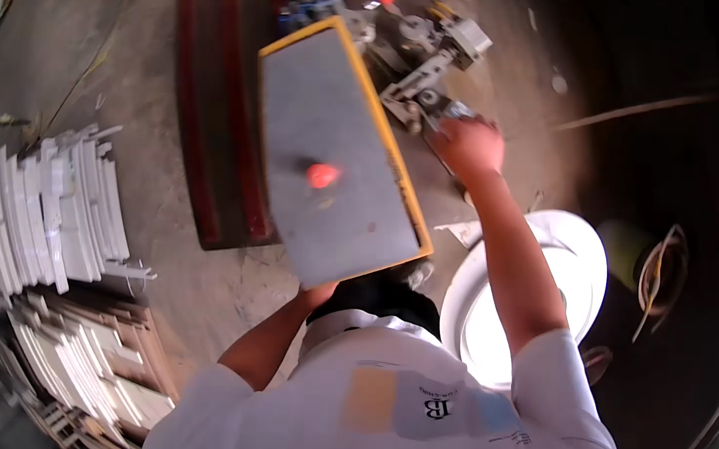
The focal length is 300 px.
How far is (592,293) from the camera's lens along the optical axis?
0.608 m

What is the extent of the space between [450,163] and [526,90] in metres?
1.204

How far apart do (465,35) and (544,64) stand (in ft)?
3.692

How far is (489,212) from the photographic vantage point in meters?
0.399

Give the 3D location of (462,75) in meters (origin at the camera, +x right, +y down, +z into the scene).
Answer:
(0.211, -0.298, 0.536)

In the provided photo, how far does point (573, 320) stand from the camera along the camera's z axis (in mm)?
622

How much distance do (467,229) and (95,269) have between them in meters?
1.614

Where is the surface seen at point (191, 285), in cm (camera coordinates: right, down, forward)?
(-98.6, 36.7, 156.9)

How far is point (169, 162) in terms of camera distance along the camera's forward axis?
4.689 ft

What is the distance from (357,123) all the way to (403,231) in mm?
131

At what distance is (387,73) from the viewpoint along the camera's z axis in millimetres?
523

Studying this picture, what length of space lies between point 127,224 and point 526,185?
238.0cm

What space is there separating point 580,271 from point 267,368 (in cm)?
71.7

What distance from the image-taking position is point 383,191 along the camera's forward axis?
1.091ft

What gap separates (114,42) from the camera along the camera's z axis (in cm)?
125.8

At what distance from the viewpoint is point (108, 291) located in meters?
1.611

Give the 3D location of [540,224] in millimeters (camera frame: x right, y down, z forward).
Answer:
(407, 4, 595)

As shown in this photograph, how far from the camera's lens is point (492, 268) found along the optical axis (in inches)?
15.83
